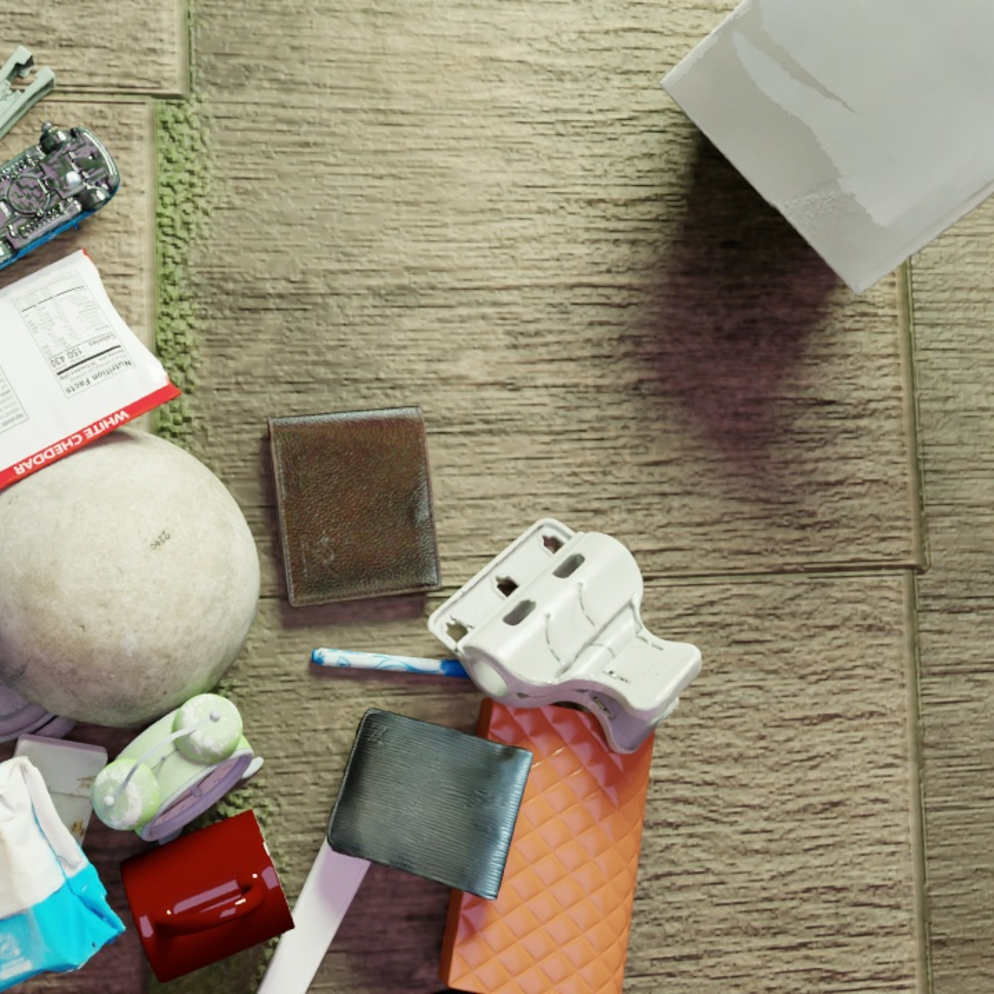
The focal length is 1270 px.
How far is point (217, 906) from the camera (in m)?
0.685
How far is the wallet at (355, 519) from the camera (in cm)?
78.9
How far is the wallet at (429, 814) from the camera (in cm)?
74.9
